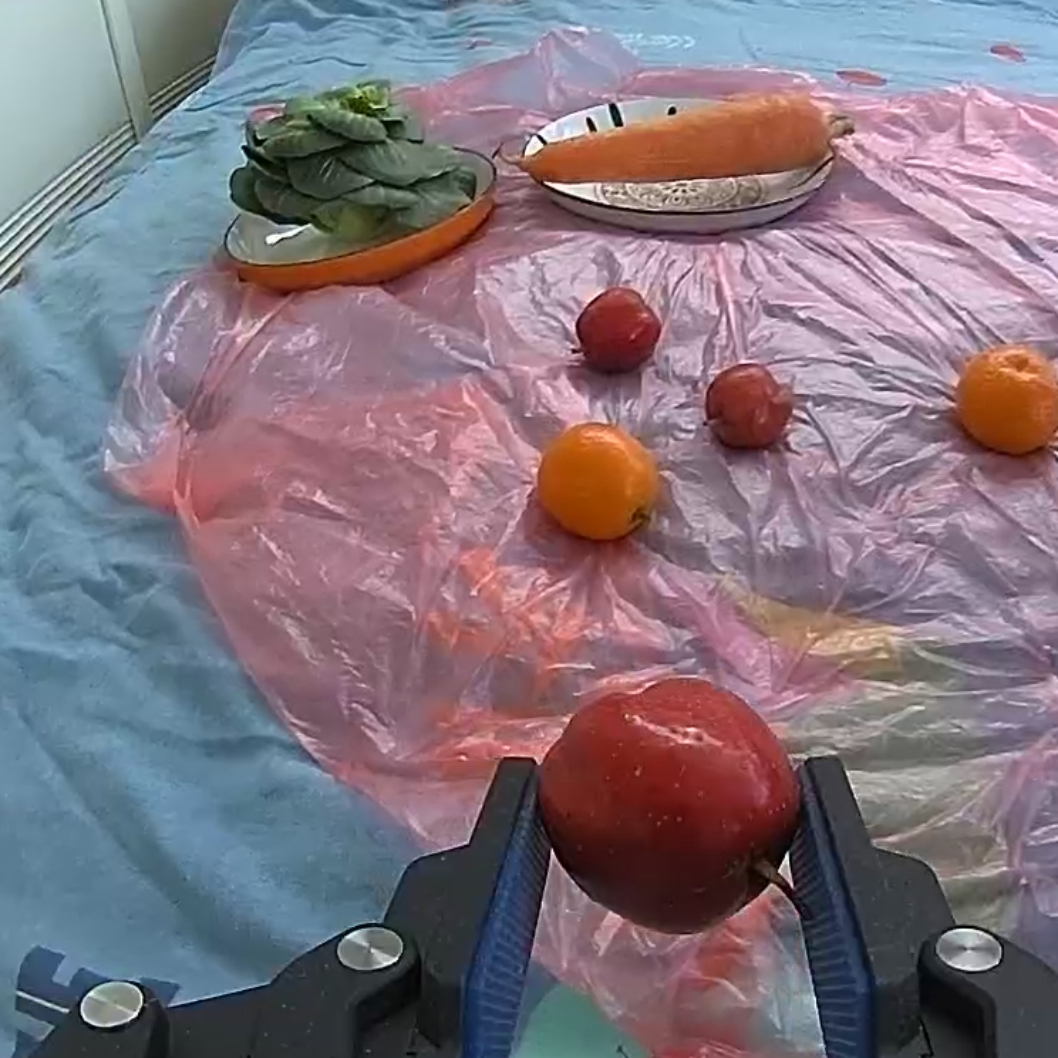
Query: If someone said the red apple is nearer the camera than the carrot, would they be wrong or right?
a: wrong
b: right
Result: b
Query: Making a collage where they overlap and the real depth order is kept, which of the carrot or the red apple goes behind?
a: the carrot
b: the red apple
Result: a
